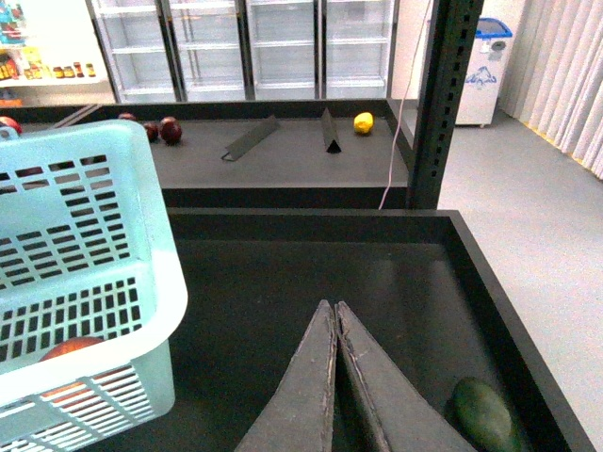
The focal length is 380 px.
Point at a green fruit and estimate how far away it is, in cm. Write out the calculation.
Location: (482, 413)
Edge pixels: (464, 429), (506, 407)
Size in the image = sqrt((506 - 464)^2 + (429 - 407)^2) = 47 px
True size: about 5.6 cm
Depth = focal length * true size / size in the image = 380 * 5.6 / 47 = 45.3 cm
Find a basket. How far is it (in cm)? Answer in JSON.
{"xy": [90, 264], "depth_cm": 47.4}
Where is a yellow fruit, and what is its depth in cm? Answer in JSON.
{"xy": [363, 121], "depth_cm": 129.1}
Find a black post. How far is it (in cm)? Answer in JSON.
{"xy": [455, 18], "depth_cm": 59.3}
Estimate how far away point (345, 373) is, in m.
0.08
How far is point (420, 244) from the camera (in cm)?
80.0
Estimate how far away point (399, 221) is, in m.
0.78
